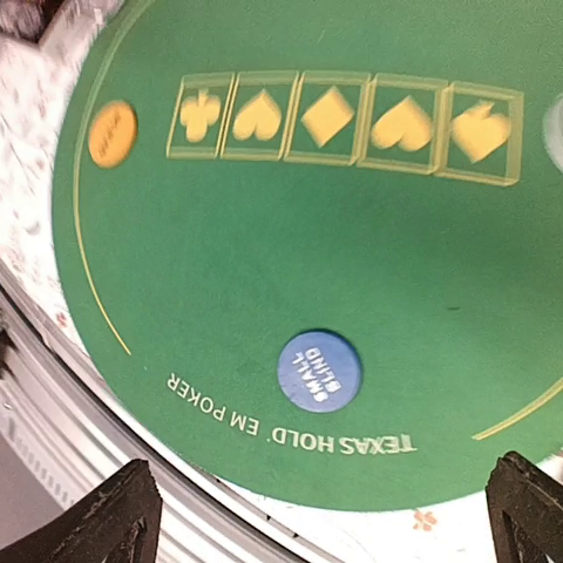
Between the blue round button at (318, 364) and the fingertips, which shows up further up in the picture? The blue round button at (318, 364).
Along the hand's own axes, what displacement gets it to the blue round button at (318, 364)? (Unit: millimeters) Left 1 mm, down 52 mm, forward 121 mm.
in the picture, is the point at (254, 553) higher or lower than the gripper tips Lower.
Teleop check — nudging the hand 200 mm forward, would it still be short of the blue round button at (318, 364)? No.
